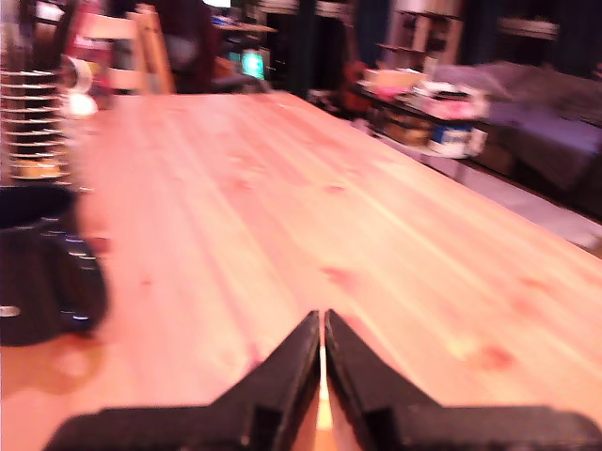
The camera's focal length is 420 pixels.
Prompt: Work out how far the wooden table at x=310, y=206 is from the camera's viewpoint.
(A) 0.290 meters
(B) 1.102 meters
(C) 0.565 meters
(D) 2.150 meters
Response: C

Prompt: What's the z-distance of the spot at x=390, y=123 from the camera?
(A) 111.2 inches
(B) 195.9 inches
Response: A

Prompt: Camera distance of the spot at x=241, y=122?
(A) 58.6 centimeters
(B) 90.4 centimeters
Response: B

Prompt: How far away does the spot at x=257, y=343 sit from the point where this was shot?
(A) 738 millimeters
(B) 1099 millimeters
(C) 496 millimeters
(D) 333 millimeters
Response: D

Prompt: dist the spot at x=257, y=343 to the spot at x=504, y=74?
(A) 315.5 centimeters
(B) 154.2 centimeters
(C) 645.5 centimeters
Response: A

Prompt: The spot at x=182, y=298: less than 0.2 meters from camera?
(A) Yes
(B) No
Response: B

